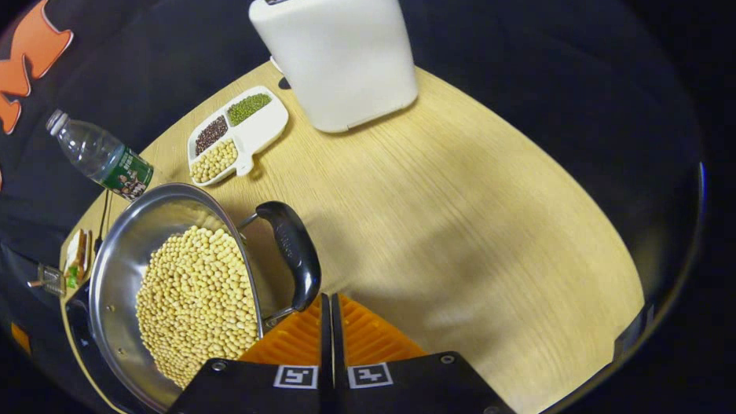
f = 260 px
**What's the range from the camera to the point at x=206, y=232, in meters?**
approximately 0.201 m

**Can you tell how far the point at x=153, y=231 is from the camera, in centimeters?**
approximately 20.1 cm

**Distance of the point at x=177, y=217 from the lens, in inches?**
approximately 8.0 in

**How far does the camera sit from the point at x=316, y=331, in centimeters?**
approximately 9.9 cm

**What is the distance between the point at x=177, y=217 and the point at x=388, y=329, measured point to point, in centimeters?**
approximately 22.5 cm

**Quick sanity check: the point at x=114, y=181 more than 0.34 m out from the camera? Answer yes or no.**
no

